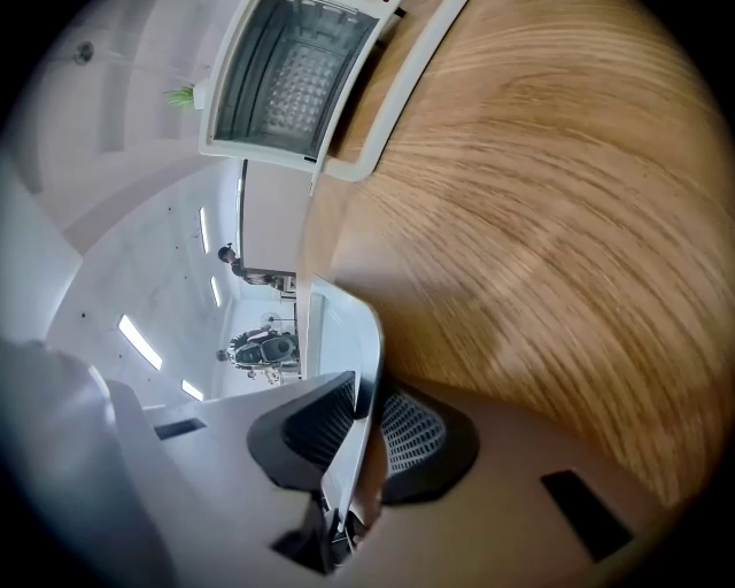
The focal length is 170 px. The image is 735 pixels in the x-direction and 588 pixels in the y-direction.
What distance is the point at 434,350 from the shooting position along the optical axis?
7.8cm

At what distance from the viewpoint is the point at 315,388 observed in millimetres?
80

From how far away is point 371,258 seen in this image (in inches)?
5.48

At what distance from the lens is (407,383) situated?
3.41 inches

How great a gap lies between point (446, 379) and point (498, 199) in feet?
0.259

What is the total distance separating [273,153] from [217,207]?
505.8 cm

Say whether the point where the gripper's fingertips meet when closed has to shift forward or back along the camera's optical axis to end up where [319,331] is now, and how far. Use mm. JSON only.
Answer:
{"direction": "forward", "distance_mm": 114}

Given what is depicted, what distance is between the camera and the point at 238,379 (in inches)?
155.86

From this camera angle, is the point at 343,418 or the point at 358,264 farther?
the point at 358,264

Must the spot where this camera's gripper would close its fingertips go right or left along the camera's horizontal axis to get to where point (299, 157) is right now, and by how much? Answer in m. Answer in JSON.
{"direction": "left", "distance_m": 0.120}

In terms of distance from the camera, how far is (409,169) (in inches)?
3.97

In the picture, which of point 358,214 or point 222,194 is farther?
point 222,194

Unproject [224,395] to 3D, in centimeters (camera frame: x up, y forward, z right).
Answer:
(-297.1, 357.2, -399.6)

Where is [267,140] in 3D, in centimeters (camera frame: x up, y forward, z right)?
(29.2, 25.1, -19.9)

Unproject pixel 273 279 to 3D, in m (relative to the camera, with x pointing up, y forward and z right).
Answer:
(0.134, 2.288, -1.332)

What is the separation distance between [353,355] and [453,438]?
0.109 metres

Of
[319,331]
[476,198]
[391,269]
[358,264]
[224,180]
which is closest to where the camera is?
[476,198]

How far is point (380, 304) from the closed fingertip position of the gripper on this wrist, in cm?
4.7

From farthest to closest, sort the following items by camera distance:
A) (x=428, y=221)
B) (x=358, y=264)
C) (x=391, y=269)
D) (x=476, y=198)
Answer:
(x=358, y=264) → (x=391, y=269) → (x=428, y=221) → (x=476, y=198)

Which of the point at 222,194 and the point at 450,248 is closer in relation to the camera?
the point at 450,248

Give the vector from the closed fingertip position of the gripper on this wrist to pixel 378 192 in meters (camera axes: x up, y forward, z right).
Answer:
(0.134, 0.029, 0.016)

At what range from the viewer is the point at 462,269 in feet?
0.224

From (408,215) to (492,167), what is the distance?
0.054 meters

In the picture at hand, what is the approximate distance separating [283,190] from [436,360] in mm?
630

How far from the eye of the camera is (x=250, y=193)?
0.464 meters

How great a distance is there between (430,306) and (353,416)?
8.8cm

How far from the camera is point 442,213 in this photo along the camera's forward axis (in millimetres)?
78
